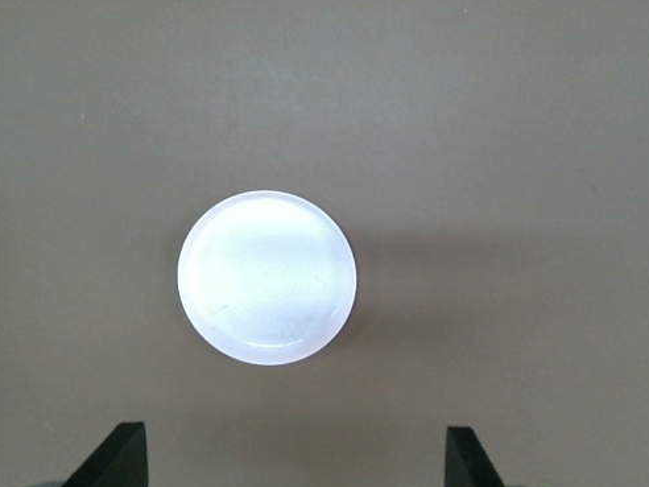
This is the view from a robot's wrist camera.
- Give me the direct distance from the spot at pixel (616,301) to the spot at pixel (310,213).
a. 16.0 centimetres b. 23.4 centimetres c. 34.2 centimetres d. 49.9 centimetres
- c.
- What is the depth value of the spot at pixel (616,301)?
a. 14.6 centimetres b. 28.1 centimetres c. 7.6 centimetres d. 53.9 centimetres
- d.
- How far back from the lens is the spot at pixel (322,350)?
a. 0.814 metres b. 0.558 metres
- b.
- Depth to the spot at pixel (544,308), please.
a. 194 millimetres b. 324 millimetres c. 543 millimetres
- c.
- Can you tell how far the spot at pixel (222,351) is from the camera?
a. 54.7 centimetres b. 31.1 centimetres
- a.
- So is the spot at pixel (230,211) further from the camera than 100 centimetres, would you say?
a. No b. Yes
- a.
